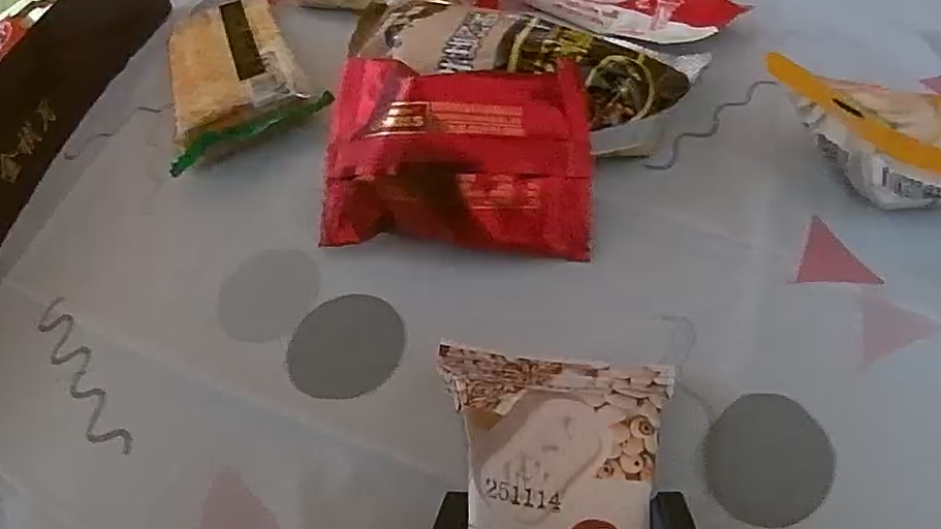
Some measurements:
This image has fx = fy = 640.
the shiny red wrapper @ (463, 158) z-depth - 150 millimetres
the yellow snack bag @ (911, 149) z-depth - 137 millimetres
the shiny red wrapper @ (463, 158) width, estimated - 44 millimetres
